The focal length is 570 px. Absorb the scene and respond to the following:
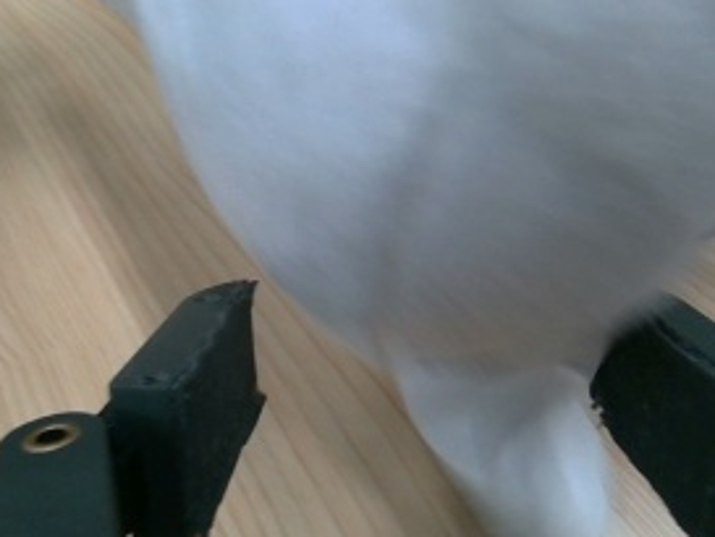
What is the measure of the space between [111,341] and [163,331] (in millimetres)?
111

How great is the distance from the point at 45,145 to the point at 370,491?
0.199m

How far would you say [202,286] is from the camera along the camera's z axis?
18.8cm

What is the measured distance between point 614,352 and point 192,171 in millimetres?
176

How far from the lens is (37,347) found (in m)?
0.183

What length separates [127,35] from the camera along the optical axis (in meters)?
0.286

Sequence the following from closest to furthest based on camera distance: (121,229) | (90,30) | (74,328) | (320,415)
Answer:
1. (320,415)
2. (74,328)
3. (121,229)
4. (90,30)

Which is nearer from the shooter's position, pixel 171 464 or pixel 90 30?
pixel 171 464

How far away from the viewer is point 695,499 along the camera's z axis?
0.230ft

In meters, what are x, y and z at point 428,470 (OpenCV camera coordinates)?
(0.018, 0.052, 0.144)

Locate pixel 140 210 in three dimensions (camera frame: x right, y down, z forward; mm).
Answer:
(-80, -21, 213)

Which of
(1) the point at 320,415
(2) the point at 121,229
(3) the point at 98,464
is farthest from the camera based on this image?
(2) the point at 121,229

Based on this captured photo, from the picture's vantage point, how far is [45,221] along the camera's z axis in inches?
8.52

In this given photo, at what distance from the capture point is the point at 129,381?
0.068 meters

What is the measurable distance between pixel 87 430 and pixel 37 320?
144 mm

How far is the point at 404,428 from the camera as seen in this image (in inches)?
5.96

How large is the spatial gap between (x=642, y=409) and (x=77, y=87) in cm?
27.0

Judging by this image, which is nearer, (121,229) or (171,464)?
(171,464)

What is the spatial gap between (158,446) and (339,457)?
3.49 inches

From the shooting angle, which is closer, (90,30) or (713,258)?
(713,258)

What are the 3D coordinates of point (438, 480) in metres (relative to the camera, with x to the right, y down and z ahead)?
(0.021, 0.054, 0.142)

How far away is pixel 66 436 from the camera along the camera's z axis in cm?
6.6

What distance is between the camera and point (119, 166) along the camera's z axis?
0.751ft
